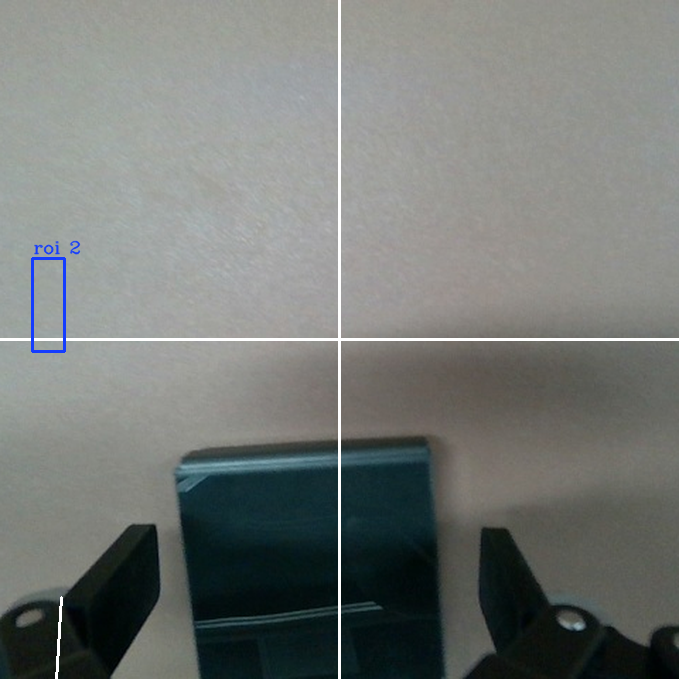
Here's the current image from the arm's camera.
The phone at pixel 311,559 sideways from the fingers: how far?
Left 0.3 centimetres.
